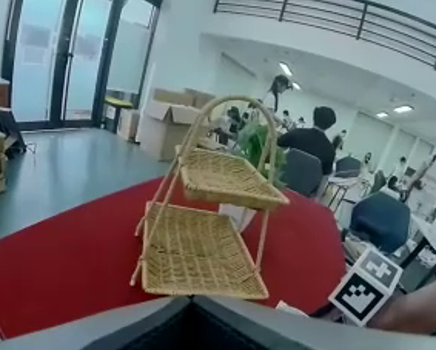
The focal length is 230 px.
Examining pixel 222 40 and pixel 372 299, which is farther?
pixel 222 40

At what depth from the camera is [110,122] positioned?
12.148ft

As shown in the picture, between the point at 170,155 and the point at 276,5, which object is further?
the point at 276,5

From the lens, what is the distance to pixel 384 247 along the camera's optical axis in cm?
144.0

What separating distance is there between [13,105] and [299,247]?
3483 millimetres

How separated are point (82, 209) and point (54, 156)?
91.63 inches

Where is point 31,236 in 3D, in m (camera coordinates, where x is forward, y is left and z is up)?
(0.366, 0.368, -0.122)

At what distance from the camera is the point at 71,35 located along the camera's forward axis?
2613 millimetres

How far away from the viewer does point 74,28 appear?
102.85 inches

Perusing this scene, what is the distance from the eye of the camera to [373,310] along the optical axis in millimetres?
260

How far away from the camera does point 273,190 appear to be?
374 millimetres

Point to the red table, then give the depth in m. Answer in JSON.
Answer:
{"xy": [59, 259], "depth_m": 0.349}

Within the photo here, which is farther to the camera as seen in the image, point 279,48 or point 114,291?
point 279,48

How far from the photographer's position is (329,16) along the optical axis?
3699 mm

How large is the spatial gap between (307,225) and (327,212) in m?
0.27

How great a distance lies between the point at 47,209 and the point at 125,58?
3197mm

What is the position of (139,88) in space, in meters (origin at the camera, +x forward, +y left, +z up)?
(4.213, 1.484, 1.695)

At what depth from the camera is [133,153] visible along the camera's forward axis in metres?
3.07
